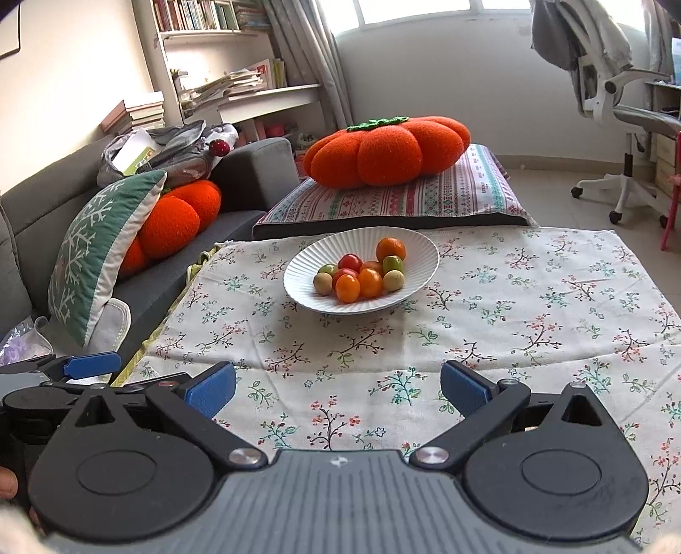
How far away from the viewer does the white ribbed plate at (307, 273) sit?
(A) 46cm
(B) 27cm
(A) 46cm
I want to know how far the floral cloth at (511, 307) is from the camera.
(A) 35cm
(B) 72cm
(A) 35cm
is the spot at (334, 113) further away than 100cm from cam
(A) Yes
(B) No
(A) Yes
